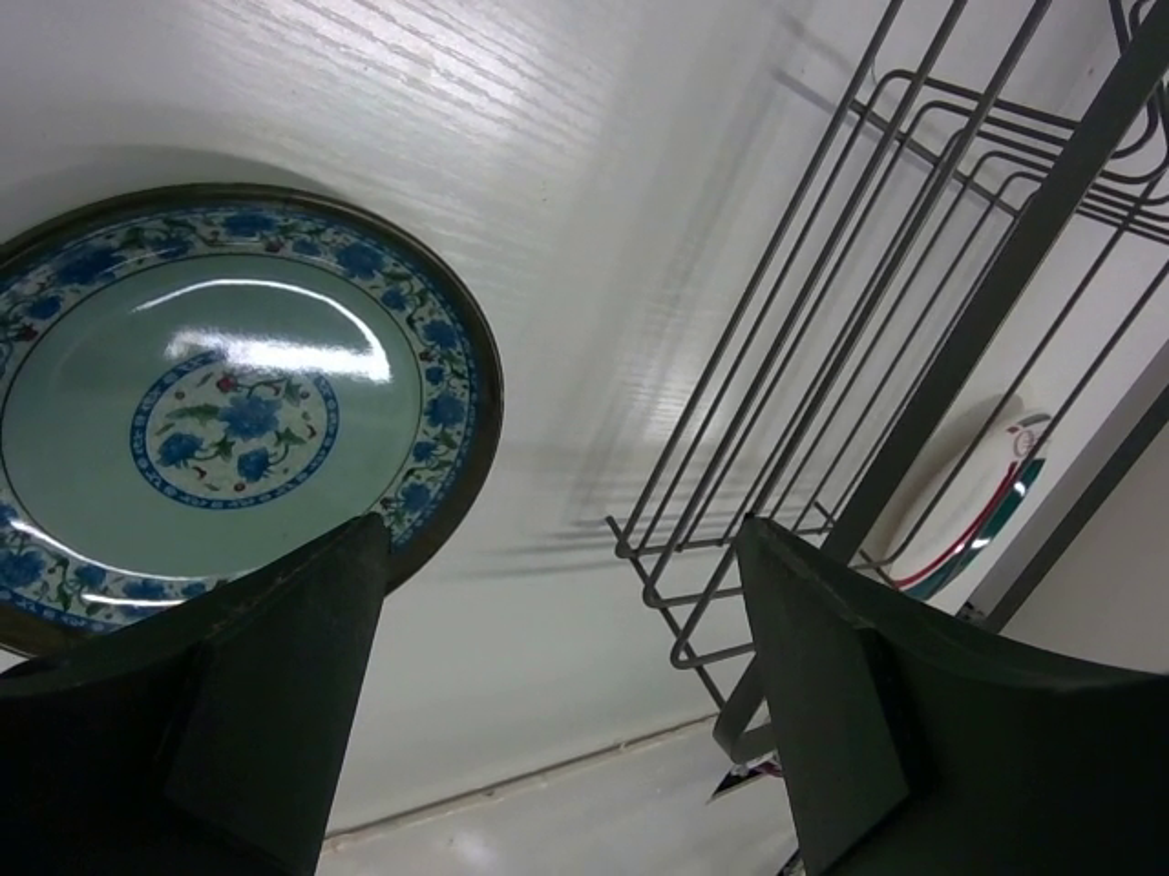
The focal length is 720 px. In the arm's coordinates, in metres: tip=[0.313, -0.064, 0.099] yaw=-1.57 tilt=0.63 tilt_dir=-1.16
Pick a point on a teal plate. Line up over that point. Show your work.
Teal plate: at (245, 365)
Spot straight below the gripper: (390, 347)
Gap right in the image ~ -0.039 m
Gap up in the image ~ 0.007 m, after correcting for the viewing angle (in raw pixels, the point is below the landing spot)
Image right, in the arm's axes = (cos(yaw), sin(yaw)) = (cos(-1.57), sin(-1.57)) = (0.001, -1.000)
Image up, in the arm's axes = (-sin(yaw), cos(yaw)) = (1.000, 0.001)
Move = gap right * image right + gap up * image up = -0.039 * (0.001, -1.000) + 0.007 * (1.000, 0.001) = (0.007, 0.039) m
New position = tip + move = (0.313, -0.064) + (0.007, 0.039) = (0.320, -0.025) m
Length of the move = sqrt(0.007**2 + 0.039**2) = 0.040 m
Lined up before moving (within 0.02 m)? 0.040 >= 0.02, so no
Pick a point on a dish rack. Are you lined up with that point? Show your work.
Dish rack: at (780, 396)
Spot straight below the gripper: (390, 347)
Gap right in the image ~ 0.187 m
Gap up in the image ~ -0.088 m
Image right, in the arm's axes = (cos(yaw), sin(yaw)) = (cos(-1.57), sin(-1.57)) = (0.001, -1.000)
Image up, in the arm's axes = (-sin(yaw), cos(yaw)) = (1.000, 0.001)
Move = gap right * image right + gap up * image up = 0.187 * (0.001, -1.000) + (-0.088) * (1.000, 0.001) = (-0.088, -0.187) m
New position = tip + move = (0.313, -0.064) + (-0.088, -0.187) = (0.225, -0.251) m
Length of the move = sqrt((-0.088)**2 + (-0.187)**2) = 0.207 m
Lined up (within 0.02 m)? 0.207 >= 0.02, so no
